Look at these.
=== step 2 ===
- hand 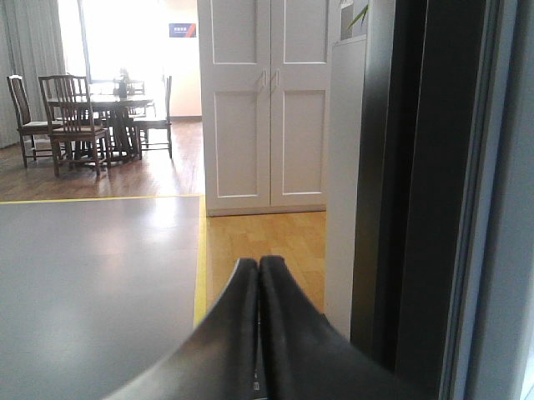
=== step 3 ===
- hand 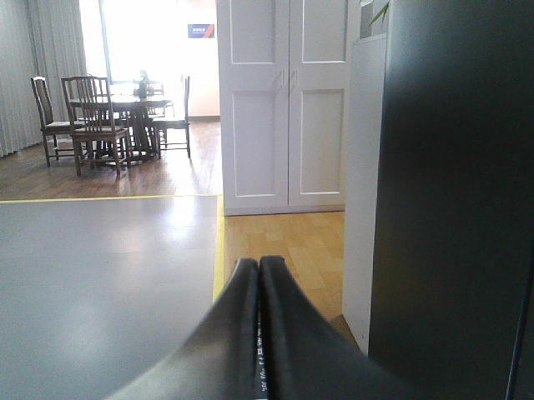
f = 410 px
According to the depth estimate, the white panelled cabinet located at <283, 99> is 239 cm from the camera.
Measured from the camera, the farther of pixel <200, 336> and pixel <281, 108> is pixel <281, 108>.
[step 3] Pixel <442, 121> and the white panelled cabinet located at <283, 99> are 169 cm apart.
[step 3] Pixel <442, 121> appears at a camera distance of 76 cm.
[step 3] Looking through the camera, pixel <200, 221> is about 261 cm away.
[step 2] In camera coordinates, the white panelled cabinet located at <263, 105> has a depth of 239 cm.
